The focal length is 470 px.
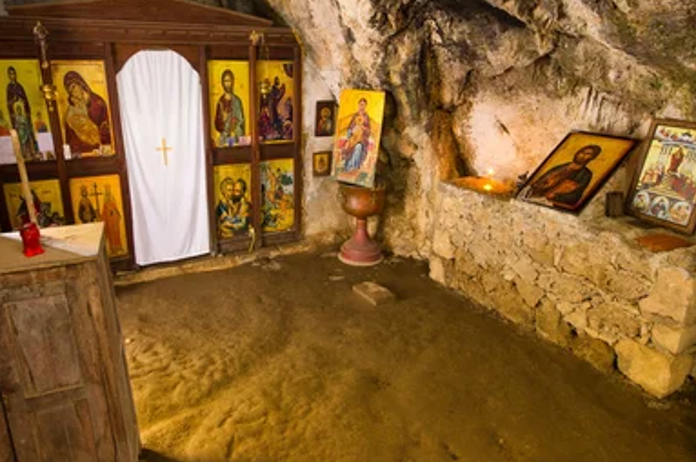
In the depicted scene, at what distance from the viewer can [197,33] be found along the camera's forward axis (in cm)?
538

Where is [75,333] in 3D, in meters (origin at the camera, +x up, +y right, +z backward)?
(-0.53, -1.42, -2.39)

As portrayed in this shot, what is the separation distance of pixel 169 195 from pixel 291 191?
1.68 meters

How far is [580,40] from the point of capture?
4255mm

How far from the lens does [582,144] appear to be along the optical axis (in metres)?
4.72

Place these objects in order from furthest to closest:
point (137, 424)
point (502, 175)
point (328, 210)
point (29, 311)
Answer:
point (328, 210), point (502, 175), point (137, 424), point (29, 311)

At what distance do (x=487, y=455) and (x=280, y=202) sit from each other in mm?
4257

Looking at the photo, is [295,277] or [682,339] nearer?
[682,339]

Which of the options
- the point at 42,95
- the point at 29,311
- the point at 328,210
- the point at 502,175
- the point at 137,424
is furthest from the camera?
the point at 328,210

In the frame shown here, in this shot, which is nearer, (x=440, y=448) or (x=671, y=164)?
(x=440, y=448)

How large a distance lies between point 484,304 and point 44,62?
5.50 meters

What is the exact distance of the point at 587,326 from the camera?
4.32 metres

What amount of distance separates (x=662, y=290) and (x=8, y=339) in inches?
169

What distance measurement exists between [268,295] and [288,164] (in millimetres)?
1965

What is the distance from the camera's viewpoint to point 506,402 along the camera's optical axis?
3865 mm

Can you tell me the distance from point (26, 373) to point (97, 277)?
2.05ft

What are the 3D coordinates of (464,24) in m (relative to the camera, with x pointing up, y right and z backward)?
(2.18, 1.20, -4.83)

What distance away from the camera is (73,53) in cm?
492

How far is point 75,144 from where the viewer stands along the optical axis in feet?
17.1

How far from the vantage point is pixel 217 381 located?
13.2 ft

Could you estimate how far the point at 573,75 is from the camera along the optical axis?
475 centimetres

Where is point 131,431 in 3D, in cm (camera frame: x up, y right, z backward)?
(-124, -136, -293)

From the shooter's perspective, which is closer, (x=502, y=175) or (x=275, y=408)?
(x=275, y=408)
